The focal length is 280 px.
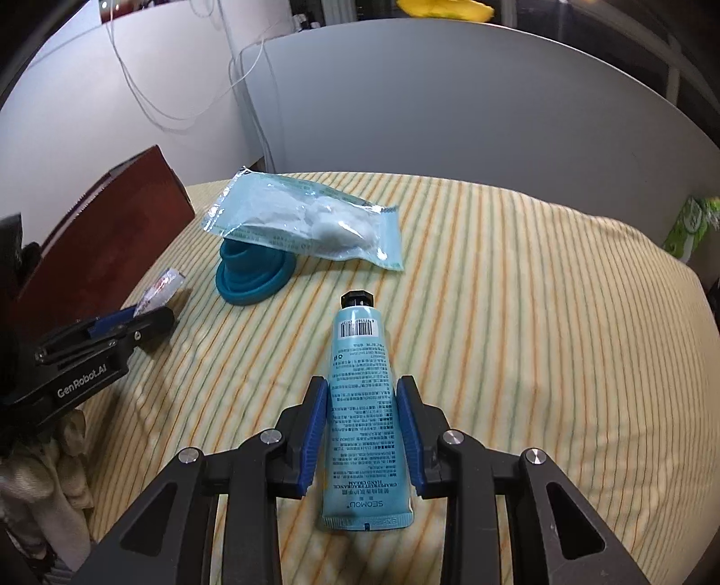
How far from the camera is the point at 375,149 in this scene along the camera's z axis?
1.803ft

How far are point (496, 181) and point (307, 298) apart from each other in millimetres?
555

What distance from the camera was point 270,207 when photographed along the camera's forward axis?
0.539ft

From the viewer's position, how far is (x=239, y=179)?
0.170m

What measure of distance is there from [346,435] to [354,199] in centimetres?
15.9

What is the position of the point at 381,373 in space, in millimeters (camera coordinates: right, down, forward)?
(8, 26, 115)

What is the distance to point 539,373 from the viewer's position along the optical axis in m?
0.118

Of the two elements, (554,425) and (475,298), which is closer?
(554,425)

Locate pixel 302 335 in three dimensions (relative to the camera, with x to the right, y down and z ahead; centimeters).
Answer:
(-3.3, 1.3, 15.1)

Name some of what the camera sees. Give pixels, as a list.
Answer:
- clear pouch (306, 221)

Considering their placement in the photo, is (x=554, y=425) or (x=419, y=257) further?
(x=419, y=257)

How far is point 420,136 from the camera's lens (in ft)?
1.610

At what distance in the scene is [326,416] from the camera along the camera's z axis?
0.107 meters

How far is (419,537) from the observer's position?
0.085 meters

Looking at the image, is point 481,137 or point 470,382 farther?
point 481,137

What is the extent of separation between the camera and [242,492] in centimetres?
5.2

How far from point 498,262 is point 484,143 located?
1.496 feet

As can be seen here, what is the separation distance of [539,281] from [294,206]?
16.6 cm
